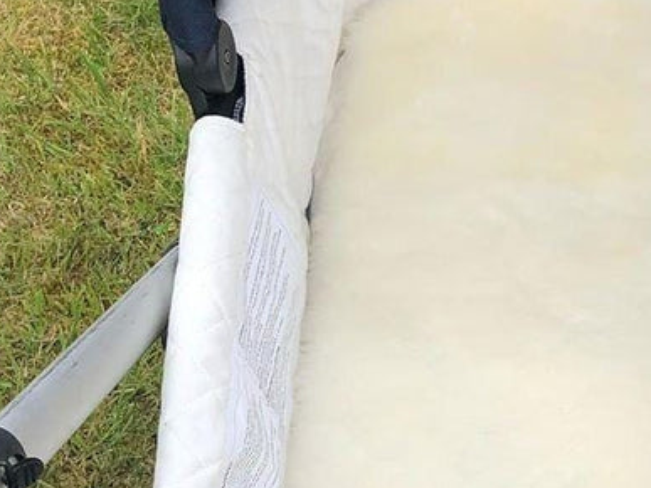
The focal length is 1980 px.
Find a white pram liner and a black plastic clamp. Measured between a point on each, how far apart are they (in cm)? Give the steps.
White pram liner: pixel (261, 172), depth ≈ 131.9 cm
Black plastic clamp: pixel (211, 74), depth ≈ 125.1 cm
Gap in the image plane ≈ 6.0 cm
Depth gap = 131.9 - 125.1 = 6.8 cm
Distance = √(gap in the image plane² + depth gap²) = √(6.0² + 6.8²) = 9.1 cm
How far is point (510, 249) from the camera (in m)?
1.474
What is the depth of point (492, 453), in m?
1.385
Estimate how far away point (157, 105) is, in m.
1.716
